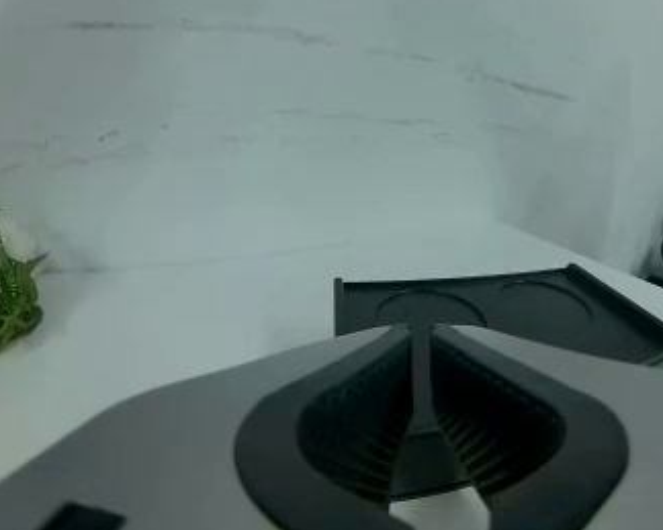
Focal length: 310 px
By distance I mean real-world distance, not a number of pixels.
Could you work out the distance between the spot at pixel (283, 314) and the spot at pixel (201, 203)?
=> 6.8in.
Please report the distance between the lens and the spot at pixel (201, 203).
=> 15.3in.
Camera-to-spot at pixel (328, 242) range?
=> 18.7in.
